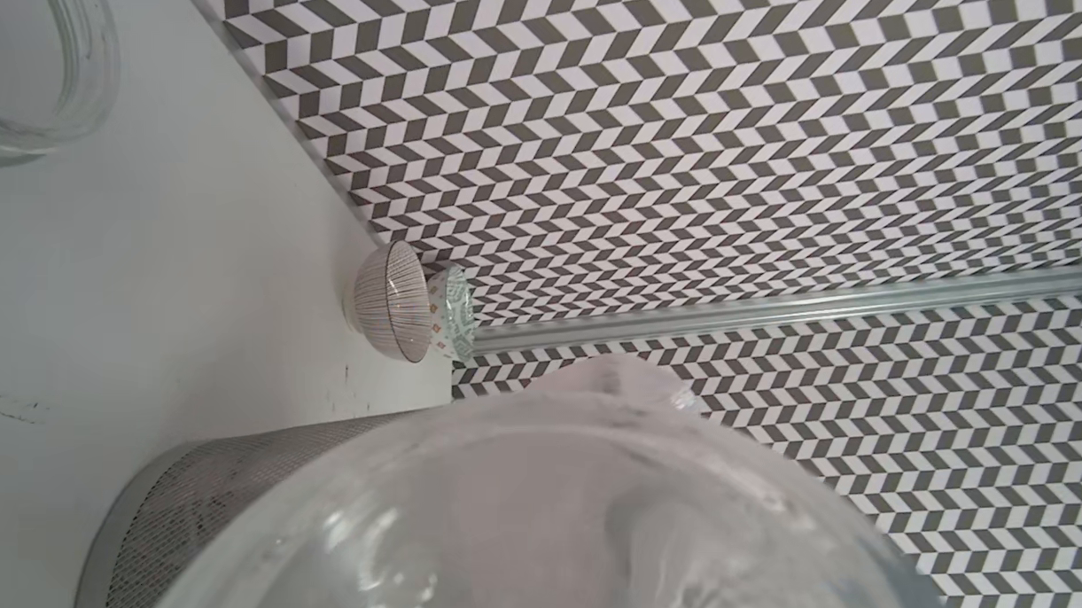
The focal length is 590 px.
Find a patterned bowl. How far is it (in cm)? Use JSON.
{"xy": [385, 306], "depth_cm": 57.2}
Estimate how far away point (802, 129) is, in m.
0.529
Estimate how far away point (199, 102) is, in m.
0.410
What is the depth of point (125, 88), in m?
0.354
